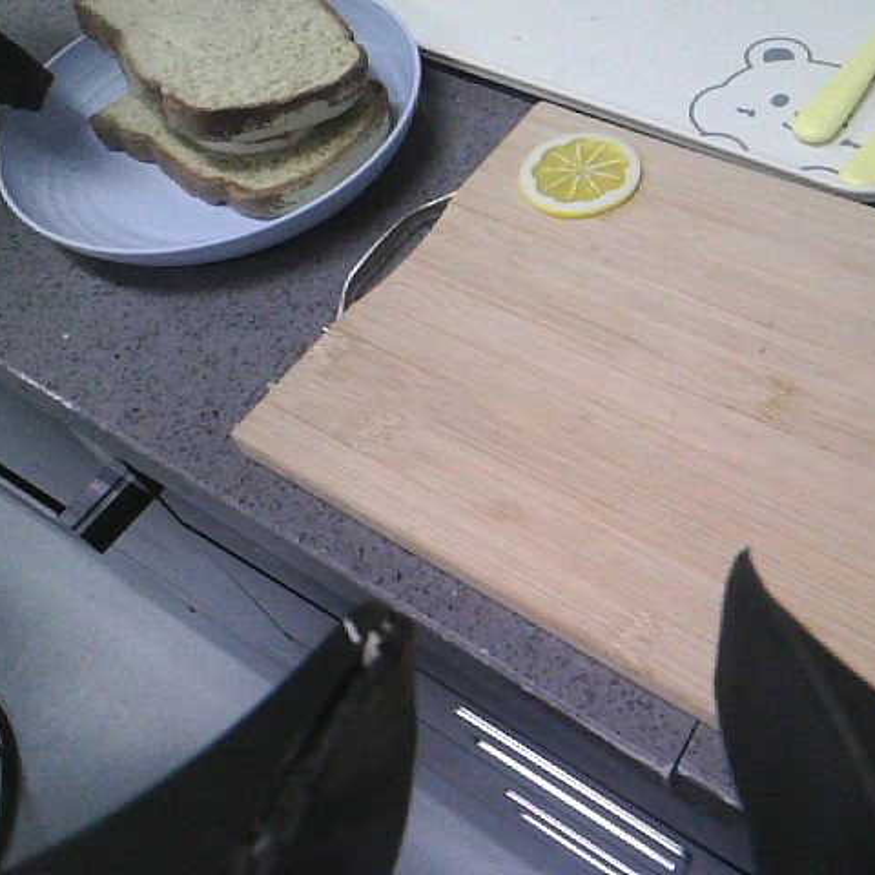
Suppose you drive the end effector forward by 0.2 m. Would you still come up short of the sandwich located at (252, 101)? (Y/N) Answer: Y
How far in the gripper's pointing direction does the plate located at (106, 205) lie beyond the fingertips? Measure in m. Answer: Approximately 0.382 m
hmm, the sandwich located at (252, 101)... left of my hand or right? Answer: Left
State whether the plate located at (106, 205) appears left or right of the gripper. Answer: Left
